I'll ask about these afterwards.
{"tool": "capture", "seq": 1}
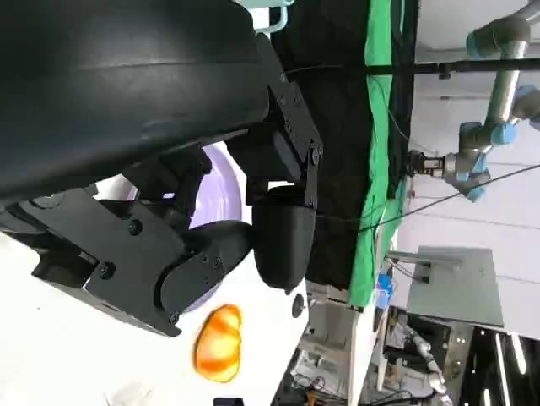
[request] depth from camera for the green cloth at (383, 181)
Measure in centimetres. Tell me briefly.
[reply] 110.0 cm.
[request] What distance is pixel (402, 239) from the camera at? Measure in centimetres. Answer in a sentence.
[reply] Its depth is about 217.6 cm.
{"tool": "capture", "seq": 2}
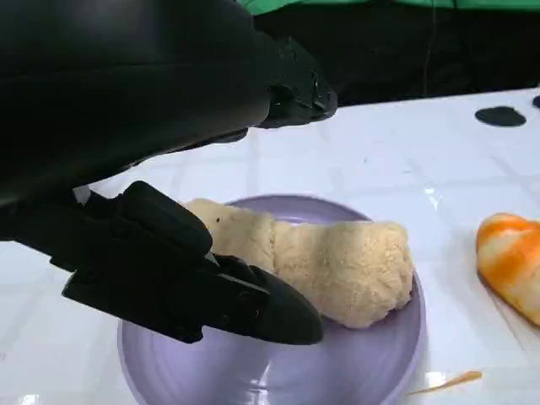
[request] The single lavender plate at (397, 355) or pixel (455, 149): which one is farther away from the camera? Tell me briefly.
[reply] Pixel (455, 149), I'd say.
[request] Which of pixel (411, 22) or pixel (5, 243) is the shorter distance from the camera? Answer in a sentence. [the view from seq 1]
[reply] Pixel (5, 243) is the nearer one.
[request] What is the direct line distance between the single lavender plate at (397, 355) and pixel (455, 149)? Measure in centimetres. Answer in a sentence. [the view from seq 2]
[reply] It comes to 27.6 cm.
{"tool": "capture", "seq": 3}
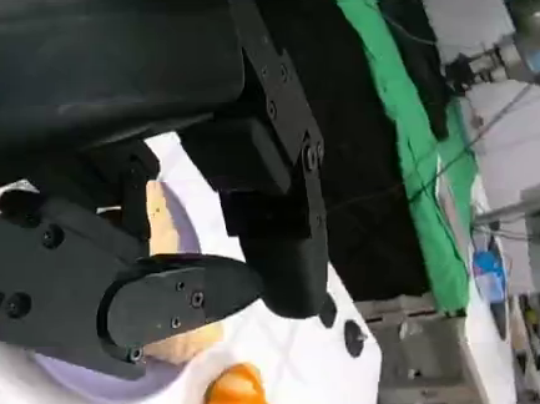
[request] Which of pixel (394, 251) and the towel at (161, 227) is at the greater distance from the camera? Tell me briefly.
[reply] Pixel (394, 251), by depth.
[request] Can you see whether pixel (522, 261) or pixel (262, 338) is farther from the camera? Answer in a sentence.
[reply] My answer is pixel (522, 261).
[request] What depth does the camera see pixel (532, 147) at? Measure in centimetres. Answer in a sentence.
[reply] It's 198.4 cm away.
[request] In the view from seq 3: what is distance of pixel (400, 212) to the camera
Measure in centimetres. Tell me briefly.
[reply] About 101.7 cm from the camera.
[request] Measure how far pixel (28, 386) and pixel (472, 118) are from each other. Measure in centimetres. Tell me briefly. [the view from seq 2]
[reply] Straight line: 52.5 cm.
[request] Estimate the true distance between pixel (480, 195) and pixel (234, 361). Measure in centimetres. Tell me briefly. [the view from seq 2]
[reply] Approximately 26.7 cm.
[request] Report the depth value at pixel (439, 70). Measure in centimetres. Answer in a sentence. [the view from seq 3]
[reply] It's about 133.6 cm away.
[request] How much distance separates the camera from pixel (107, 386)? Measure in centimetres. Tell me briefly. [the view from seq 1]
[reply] Maybe 31.6 cm.
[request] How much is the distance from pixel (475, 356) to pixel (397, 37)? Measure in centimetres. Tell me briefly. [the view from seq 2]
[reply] Roughly 70.6 cm.
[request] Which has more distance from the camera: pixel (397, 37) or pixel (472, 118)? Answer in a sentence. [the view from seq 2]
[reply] Pixel (397, 37) is deeper.
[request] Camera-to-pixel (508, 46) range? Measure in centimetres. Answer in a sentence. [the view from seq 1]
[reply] I'd estimate 114.6 cm.
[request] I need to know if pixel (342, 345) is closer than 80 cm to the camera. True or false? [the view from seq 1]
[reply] False
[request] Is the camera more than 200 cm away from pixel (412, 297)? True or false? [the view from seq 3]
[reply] False
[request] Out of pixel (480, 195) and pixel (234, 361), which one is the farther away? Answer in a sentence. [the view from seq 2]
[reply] Pixel (480, 195) is more distant.
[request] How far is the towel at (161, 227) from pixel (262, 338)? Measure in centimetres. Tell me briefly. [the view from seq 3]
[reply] Somewhere around 23.8 cm.
